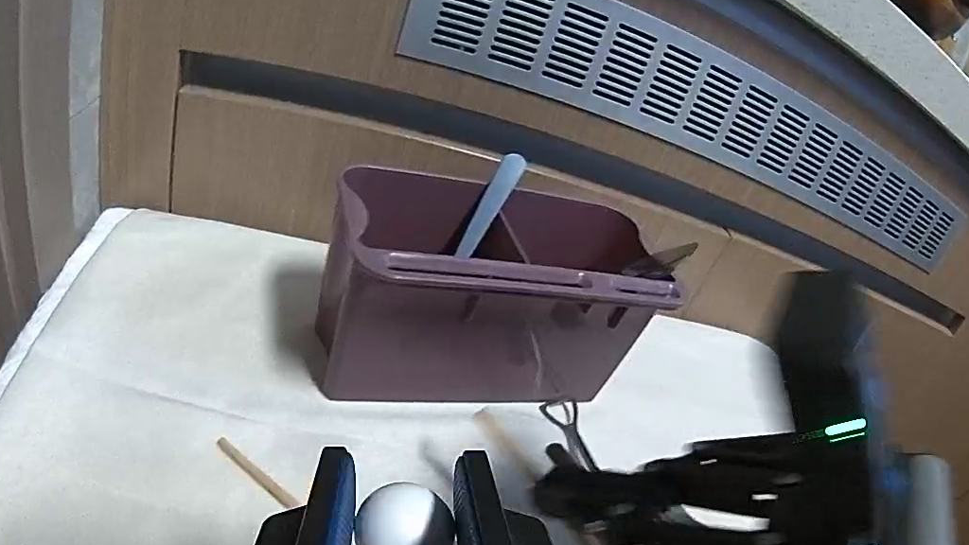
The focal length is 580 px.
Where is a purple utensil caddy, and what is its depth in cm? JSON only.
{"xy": [475, 323], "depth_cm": 28.6}
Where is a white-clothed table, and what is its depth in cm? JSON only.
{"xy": [134, 351], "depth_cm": 29.2}
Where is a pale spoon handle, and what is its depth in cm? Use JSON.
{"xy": [494, 204], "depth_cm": 31.8}
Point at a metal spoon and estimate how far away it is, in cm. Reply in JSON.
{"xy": [404, 531], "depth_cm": 10.3}
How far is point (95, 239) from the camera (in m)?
0.35
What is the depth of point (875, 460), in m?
0.12
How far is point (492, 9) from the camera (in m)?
0.32
